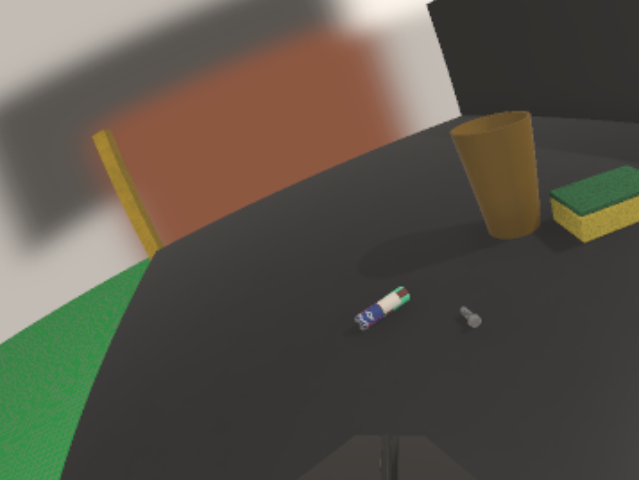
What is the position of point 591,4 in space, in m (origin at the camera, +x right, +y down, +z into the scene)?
(0.430, -0.404, 0.503)

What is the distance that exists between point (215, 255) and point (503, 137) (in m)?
0.55

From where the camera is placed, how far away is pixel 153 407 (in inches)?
14.10

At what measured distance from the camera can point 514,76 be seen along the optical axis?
795mm

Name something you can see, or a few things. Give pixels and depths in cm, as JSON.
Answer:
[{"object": "battery", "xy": [382, 308], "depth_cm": 33.7}, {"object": "sponge", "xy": [607, 203], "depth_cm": 29.3}, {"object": "cup", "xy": [502, 171], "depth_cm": 33.9}]

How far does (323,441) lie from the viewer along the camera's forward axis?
243 millimetres

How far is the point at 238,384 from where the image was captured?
0.34 m

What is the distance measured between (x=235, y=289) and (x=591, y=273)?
0.42 m

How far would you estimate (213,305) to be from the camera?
52.5 centimetres

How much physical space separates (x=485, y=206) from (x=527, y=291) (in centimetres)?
11.0

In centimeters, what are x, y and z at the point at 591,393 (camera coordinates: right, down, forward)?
(14.7, 8.6, 18.2)

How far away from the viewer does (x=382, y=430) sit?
23.2 centimetres

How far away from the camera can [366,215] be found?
601mm

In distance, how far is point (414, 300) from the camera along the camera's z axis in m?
0.35
